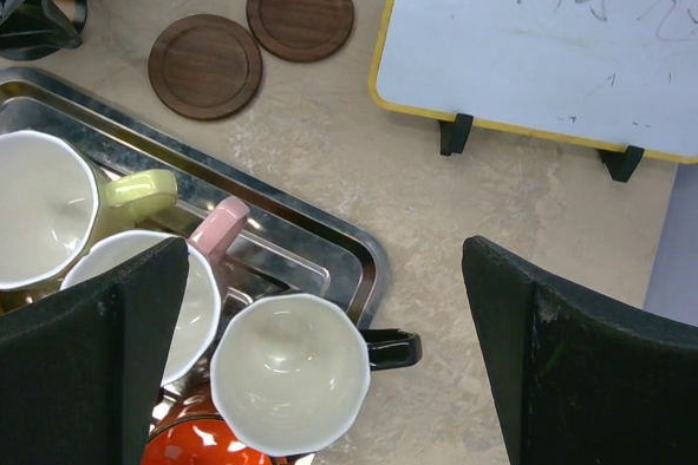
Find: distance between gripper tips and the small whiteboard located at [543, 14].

28.6 centimetres

